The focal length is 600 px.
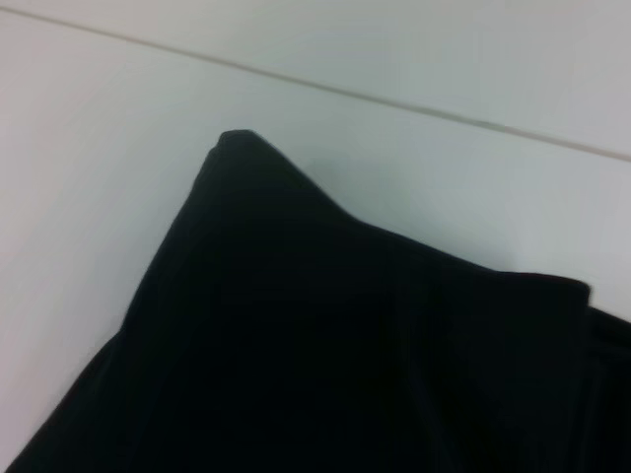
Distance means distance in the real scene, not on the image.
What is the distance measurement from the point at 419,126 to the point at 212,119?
0.394 ft

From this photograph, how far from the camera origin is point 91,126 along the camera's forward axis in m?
0.363

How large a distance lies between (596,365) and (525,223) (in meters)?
0.072

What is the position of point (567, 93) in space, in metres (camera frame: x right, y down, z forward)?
(0.129, -0.076, 0.317)

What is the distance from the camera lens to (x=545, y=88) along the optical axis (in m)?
0.321

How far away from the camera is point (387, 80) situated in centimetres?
34.3

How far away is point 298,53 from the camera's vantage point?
36.5 centimetres

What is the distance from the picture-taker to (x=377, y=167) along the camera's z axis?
314 mm

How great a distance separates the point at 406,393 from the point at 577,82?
0.628 feet

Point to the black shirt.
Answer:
[325, 335]

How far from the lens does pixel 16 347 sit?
0.294 metres

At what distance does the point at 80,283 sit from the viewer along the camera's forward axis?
0.307 metres

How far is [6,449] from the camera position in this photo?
0.879 feet

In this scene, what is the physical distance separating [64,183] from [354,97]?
17.3cm

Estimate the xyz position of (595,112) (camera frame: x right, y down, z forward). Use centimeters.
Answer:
(13.9, -6.4, 30.8)
